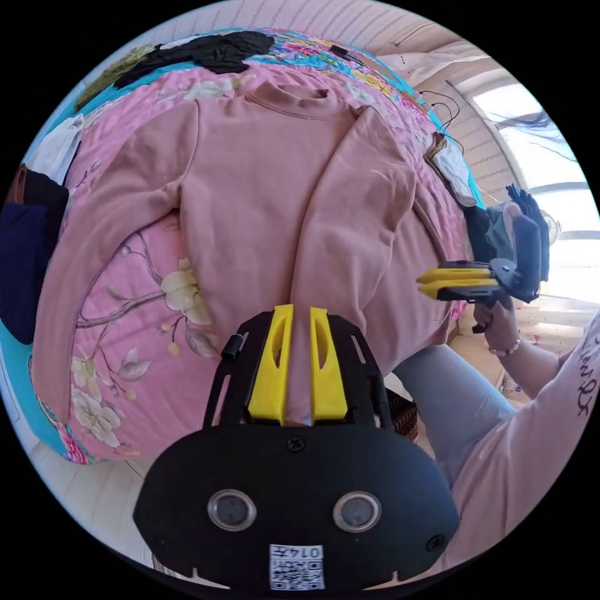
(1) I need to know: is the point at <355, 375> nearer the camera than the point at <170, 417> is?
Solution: Yes
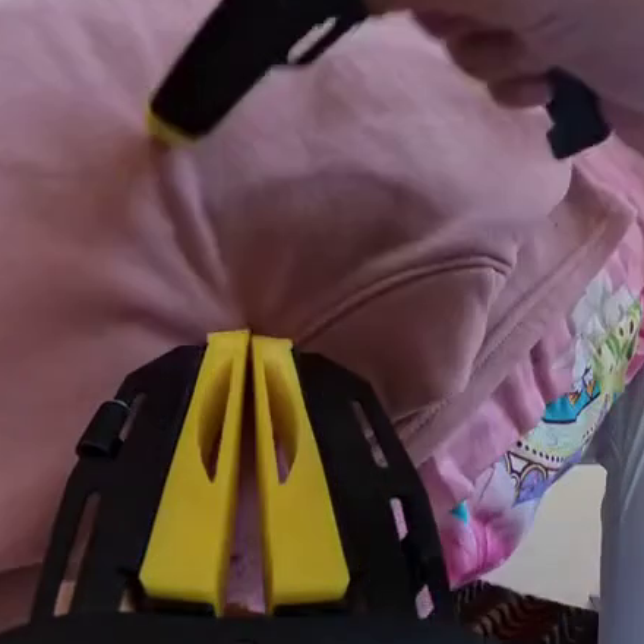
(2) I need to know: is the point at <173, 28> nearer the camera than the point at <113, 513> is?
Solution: No
